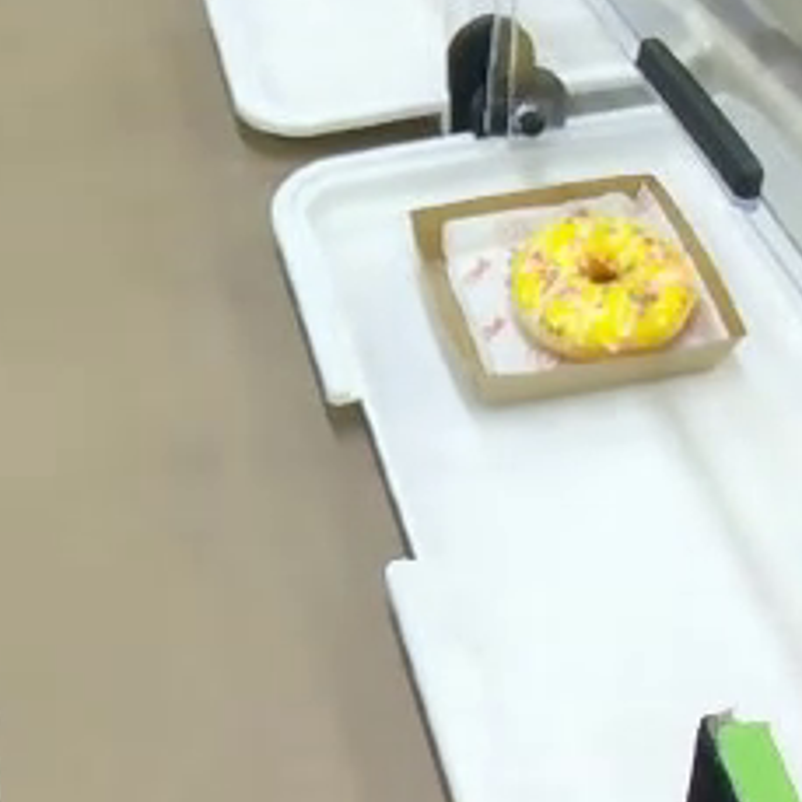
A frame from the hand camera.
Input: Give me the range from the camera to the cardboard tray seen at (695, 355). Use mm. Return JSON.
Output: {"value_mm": 601}
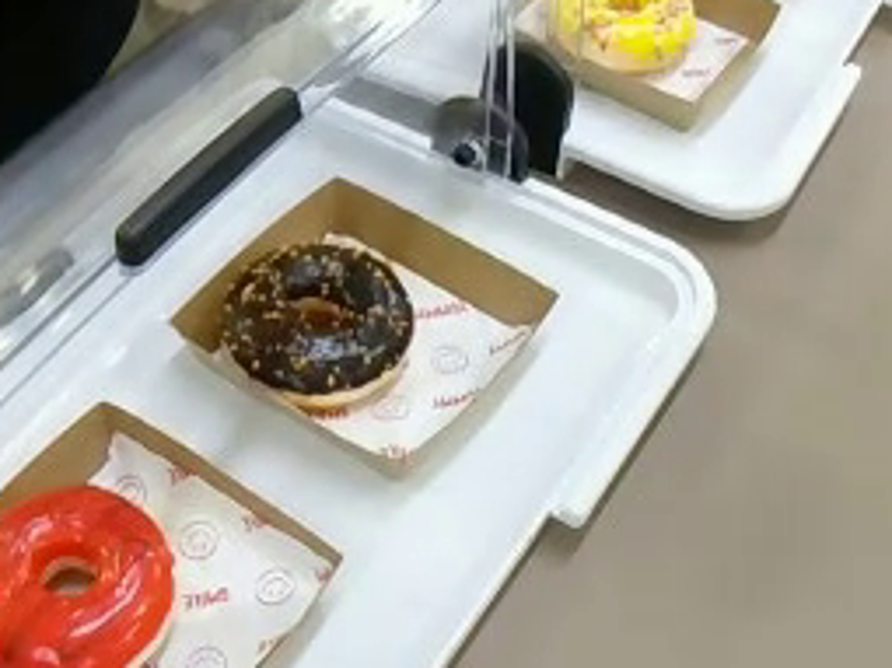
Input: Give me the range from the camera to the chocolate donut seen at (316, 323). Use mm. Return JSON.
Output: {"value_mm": 594}
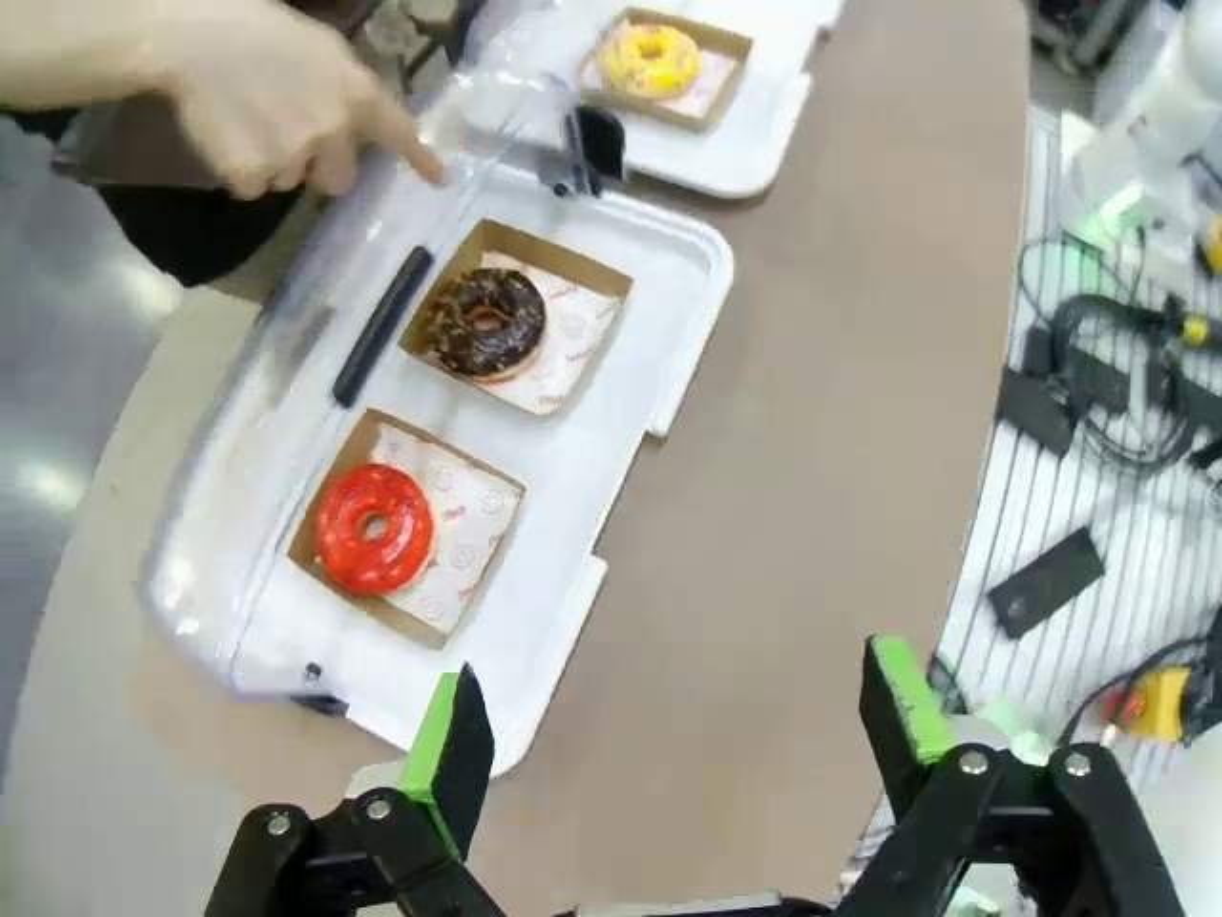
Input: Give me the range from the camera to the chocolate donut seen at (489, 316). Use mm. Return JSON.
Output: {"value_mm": 519}
